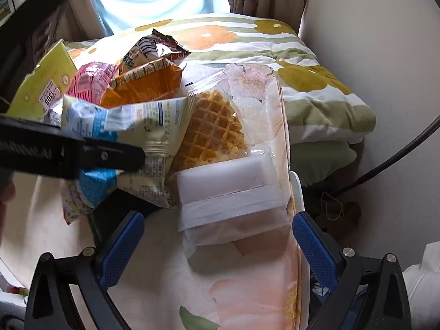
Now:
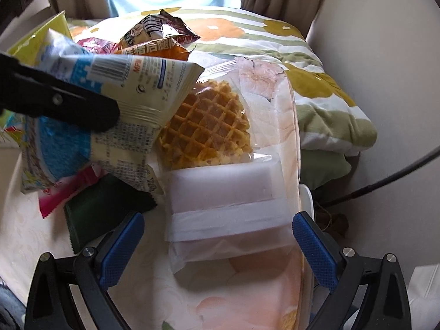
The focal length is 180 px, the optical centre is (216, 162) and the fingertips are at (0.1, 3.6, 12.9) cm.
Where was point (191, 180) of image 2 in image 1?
[194, 176]
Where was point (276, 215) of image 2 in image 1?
[268, 199]
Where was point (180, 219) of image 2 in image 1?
[188, 210]
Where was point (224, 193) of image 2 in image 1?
[222, 184]
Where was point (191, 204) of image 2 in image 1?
[195, 196]
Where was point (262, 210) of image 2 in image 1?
[256, 195]
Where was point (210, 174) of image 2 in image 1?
[210, 170]
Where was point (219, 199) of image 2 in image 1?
[218, 190]
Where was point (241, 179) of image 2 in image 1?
[236, 171]
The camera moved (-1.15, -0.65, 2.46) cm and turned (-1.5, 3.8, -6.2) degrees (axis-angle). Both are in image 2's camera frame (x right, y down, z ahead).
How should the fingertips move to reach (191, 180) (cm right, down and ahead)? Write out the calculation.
Same point in image 1: (194, 176)
Lens distortion: too large to triangulate
Depth by eye: about 12.1 cm
Right of the camera = (x - centre x) * depth / focal length = (191 - 216) * 12.1 / 180 = -1.7 cm
Down from the camera = (y - centre y) * depth / focal length = (180 - 162) * 12.1 / 180 = 1.2 cm
From the fingertips = (right, down, depth) - fingertips = (-1.7, 1.2, 12.1) - (0.1, 3.6, 12.9) = (-1.8, -2.4, -0.8) cm
Is that point where the fingertips would close? no
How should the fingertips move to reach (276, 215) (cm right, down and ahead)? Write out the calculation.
Same point in image 1: (268, 199)
Lens distortion: small
Corrected for the turn = (268, 199) rotated by (1.5, -3.8, 6.2) degrees = (251, 198)
Disparity in x = 251 - 276 = -25 px
Pixels from centre = 251 - 216 = 35 px
Depth = (focal length * move right - pixels from centre * move ahead) / disparity = (180 * (-1.15) - 35 * 2.46) / (-25) = (-207 - 86.1) / (-25) = -293.1 / (-25) = 11.7 cm
Right of the camera: about 4.1 cm
Down from the camera: about 3.7 cm
From the fingertips = (right, down, depth) - fingertips = (4.1, 3.7, 11.7) - (0.1, 3.6, 12.9) = (4.0, 0.1, -1.2) cm
Is that point where the fingertips would close? maybe
